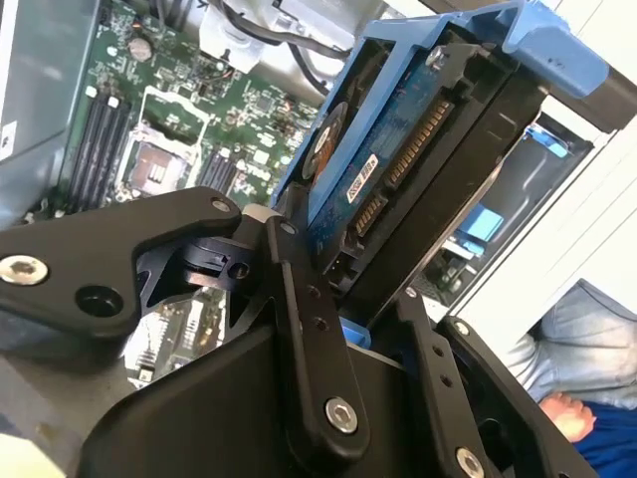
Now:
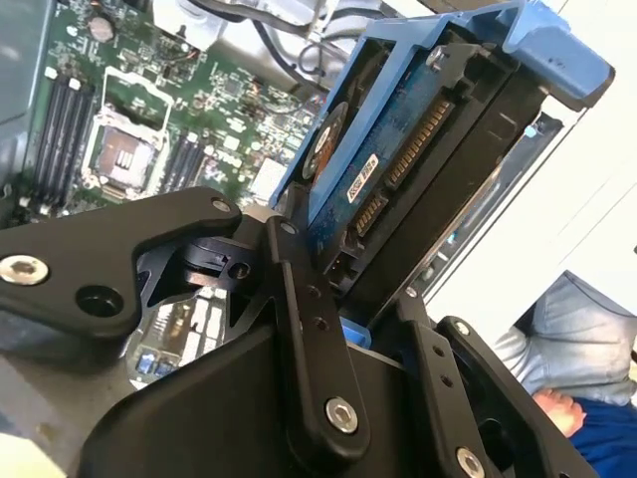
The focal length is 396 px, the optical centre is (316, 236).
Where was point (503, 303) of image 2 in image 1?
[518, 310]
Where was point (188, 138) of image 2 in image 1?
[220, 153]
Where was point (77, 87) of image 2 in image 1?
[115, 105]
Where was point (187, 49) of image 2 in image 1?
[222, 68]
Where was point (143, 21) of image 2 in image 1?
[181, 41]
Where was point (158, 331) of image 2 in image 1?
[188, 340]
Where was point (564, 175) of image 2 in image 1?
[582, 187]
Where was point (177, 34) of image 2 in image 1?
[221, 57]
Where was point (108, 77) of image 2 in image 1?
[148, 95]
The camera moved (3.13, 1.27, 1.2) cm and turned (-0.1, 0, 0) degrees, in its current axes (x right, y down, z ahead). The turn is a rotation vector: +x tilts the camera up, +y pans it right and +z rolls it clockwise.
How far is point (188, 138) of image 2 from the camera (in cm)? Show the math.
Match in image 1: (220, 153)
Lens distortion: small
With the camera's turn undone = (220, 153) rotated by (0.1, 0, 0) degrees = (220, 152)
Parallax in x = 220 - 188 = 32 px
Pixels from centre = 220 - 316 = -96 px
Depth = (focal length · move right - pixels from centre · move ahead) / parallax = (396 · 3.13 - (-96) · 1.2) / 32 = (1239.48 - (-115.2)) / 32 = 1354.68 / 32 = 42.3 cm
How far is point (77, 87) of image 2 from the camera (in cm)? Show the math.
Match in image 1: (115, 105)
Lens distortion: small
With the camera's turn undone = (115, 105) rotated by (0.1, 0, 0) degrees = (115, 104)
Parallax in x = 115 - 77 = 38 px
Pixels from centre = 115 - 316 = -201 px
Depth = (focal length · move right - pixels from centre · move ahead) / parallax = (396 · 3.13 - (-201) · 1.2) / 38 = (1239.48 - (-241.2)) / 38 = 1480.68 / 38 = 39.0 cm
